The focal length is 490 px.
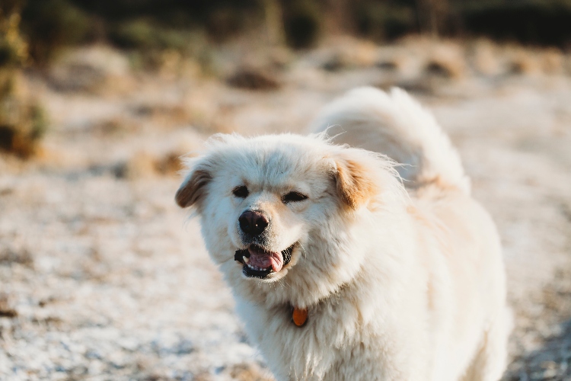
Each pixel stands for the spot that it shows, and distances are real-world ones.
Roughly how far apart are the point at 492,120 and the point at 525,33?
16783mm

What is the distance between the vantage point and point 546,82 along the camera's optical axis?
1616cm

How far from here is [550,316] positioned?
4.21 metres

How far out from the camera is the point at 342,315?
223 cm

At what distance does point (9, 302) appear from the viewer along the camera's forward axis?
12.4 feet

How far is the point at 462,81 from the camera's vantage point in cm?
1595

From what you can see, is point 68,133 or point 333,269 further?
point 68,133

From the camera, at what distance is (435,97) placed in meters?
14.3

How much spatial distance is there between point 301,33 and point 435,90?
946cm

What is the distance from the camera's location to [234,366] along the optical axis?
343 centimetres

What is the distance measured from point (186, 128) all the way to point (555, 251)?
22.6ft

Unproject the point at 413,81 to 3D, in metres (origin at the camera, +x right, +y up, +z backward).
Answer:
(4.03, 3.41, -15.26)

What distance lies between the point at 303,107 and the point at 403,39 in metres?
12.7

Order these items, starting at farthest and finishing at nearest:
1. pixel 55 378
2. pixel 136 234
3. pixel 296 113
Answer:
1. pixel 296 113
2. pixel 136 234
3. pixel 55 378

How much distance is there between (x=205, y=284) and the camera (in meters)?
4.79

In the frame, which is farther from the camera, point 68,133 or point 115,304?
point 68,133

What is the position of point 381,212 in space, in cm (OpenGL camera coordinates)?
(46, -10, -233)

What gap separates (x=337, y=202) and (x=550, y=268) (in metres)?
3.87

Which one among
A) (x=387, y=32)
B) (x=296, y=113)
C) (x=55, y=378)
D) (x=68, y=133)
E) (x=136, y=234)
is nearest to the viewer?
(x=55, y=378)

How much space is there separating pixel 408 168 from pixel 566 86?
15.7m

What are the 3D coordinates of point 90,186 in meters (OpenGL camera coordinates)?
(-2.66, 0.06, -6.63)

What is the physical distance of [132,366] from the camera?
3361mm
